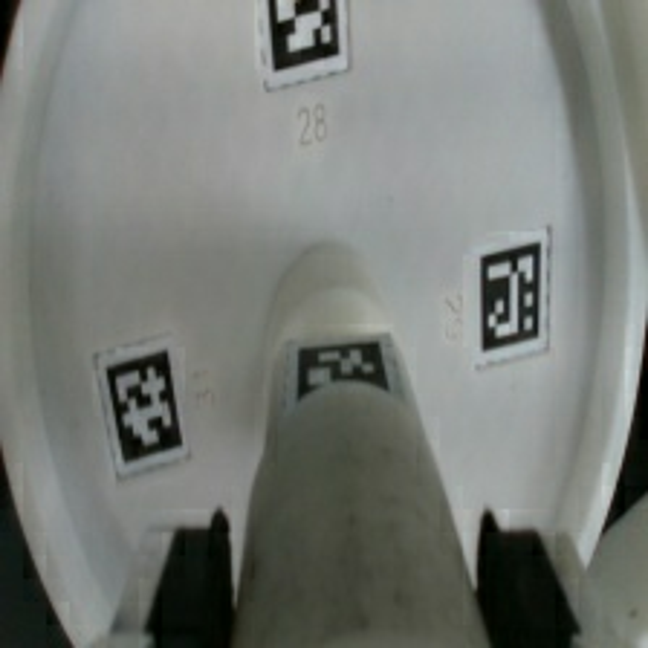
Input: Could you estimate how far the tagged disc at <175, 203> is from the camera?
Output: around 5.6in
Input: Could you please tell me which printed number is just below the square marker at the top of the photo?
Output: The number 28 is just below that marker.
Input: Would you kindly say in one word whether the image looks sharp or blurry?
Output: Blurry
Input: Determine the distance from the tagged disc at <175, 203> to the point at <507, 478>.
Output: around 5.2in
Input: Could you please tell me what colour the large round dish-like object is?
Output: It is white, looking slightly greyish.
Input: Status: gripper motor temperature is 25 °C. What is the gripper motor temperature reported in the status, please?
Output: 25 °C
